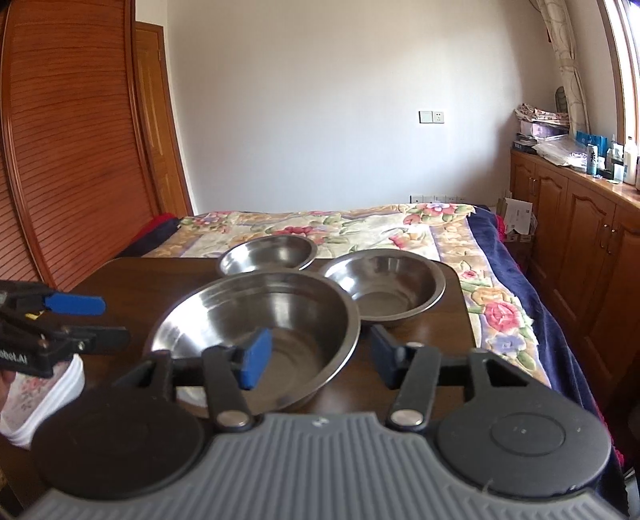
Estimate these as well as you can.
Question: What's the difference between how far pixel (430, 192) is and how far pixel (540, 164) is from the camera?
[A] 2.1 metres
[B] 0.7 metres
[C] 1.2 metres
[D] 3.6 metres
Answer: B

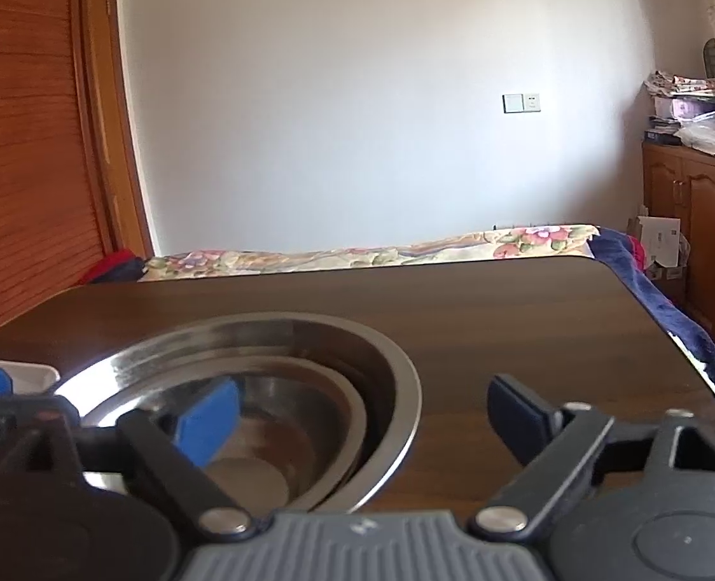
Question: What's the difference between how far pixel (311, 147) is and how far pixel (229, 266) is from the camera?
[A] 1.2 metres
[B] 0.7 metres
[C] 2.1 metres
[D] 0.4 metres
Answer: B

